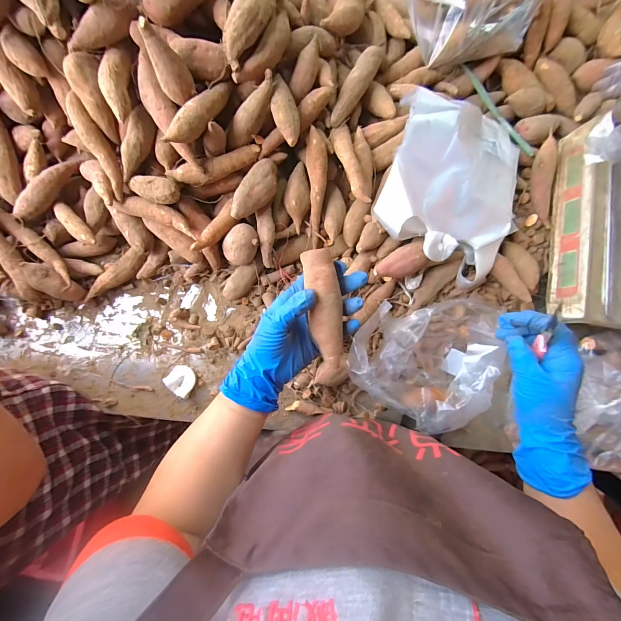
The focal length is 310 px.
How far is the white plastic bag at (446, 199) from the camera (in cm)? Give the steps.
Endpoints: (475, 105), (431, 261)
Real span ~ 24.3 cm
Span in pixels = sqrt((475 - 431)**2 + (261 - 105)**2) = 162 px
Depth = focal length * real span / span in pixels = 310 * 24.3 / 162 = 46.5 cm
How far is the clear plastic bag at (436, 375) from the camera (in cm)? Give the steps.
Endpoints: (348, 366), (505, 366)
Real span ~ 22.4 cm
Span in pixels = 505 - 348 = 157 px
Depth = focal length * real span / span in pixels = 310 * 22.4 / 157 = 44.2 cm
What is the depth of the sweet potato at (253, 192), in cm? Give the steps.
Endpoints: (272, 160), (235, 219)
Real span ~ 10.0 cm
Span in pixels = sqrt((272 - 235)**2 + (219 - 160)**2) = 70 px
Depth = focal length * real span / span in pixels = 310 * 10.0 / 70 = 44.3 cm
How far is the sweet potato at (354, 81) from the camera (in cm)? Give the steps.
Endpoints: (379, 46), (330, 126)
Real span ~ 14.1 cm
Span in pixels = sqrt((379 - 330)**2 + (126 - 46)**2) = 94 px
Depth = focal length * real span / span in pixels = 310 * 14.1 / 94 = 46.5 cm
